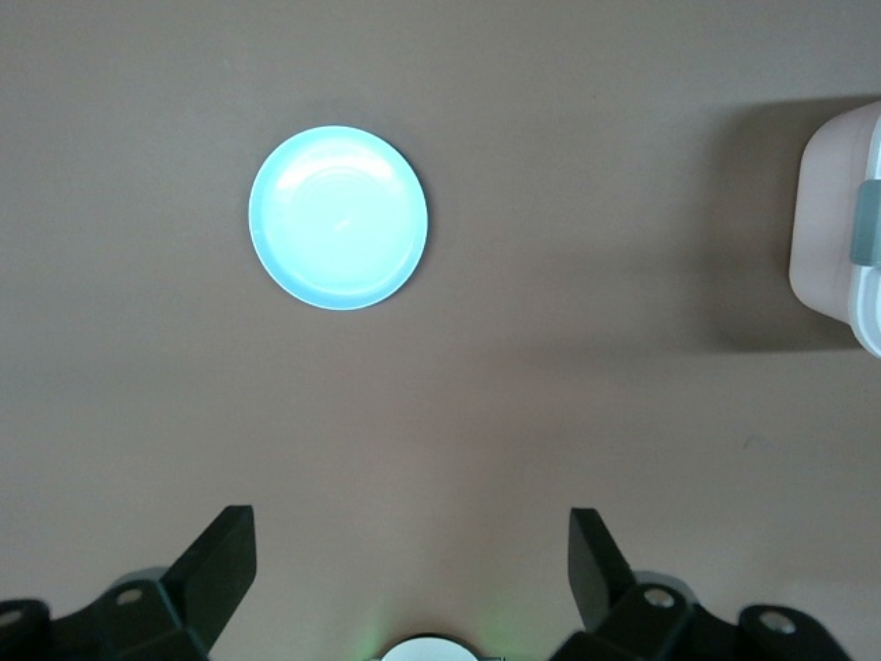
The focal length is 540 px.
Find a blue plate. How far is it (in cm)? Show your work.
Location: (337, 214)
Edges: (337, 127), (337, 309)
Size in the image = 309 − 127 = 182 px
True size ≈ 18.3 cm
Depth = focal length × true size ÷ size in the image = 540 × 18.3 ÷ 182 = 54.3 cm
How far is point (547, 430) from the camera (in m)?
0.615
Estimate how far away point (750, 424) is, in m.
0.605
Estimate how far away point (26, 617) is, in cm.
9.7
